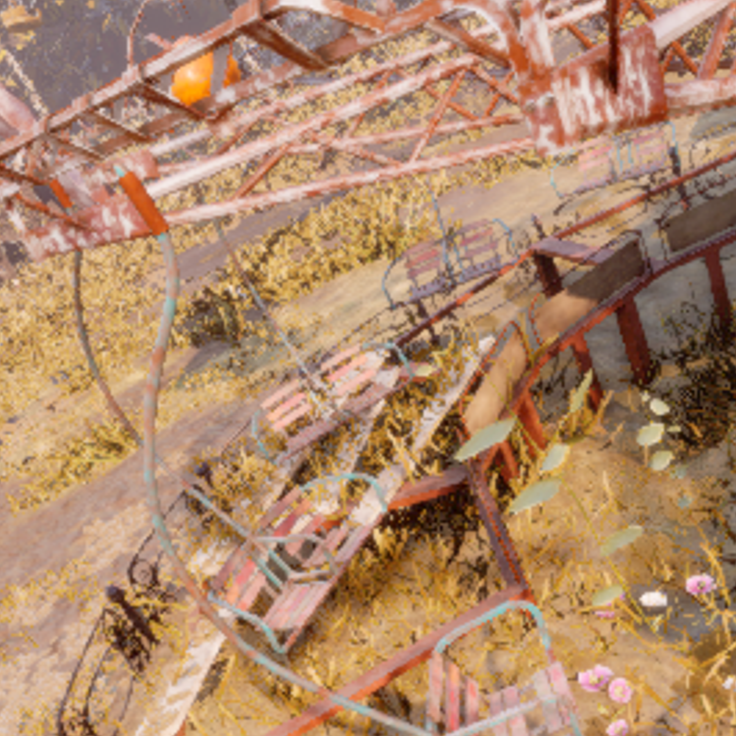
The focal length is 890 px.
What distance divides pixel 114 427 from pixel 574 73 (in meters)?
14.6

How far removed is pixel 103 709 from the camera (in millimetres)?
7440

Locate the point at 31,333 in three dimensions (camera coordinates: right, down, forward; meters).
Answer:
(-9.02, -0.63, 25.55)

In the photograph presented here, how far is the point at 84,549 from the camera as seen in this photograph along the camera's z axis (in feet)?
35.9

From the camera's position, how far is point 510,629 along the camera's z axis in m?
6.06

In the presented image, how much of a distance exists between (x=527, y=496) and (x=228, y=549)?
3088mm

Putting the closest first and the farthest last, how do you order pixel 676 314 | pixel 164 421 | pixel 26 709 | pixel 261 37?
pixel 261 37
pixel 26 709
pixel 676 314
pixel 164 421

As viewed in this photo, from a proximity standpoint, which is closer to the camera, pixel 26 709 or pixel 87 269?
pixel 26 709

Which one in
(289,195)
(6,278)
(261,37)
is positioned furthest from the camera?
(6,278)

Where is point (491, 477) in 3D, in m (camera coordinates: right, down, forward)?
(1.12, 1.02, 7.95)

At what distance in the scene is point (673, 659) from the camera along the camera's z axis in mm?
4862

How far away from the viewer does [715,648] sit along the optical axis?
519 cm

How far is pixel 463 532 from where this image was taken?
7638mm

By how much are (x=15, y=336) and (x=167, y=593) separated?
1919cm

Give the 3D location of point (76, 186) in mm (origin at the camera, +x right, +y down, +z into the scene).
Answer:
(-12013, -6957, 40663)

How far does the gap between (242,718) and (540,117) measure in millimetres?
5730

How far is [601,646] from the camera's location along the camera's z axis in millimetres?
5409

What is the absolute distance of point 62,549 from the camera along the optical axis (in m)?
11.3

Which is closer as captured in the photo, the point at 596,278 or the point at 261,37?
the point at 261,37

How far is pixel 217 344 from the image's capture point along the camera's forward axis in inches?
677

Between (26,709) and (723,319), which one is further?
(723,319)

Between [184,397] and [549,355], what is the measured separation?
8370mm

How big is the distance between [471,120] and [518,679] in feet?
11.7
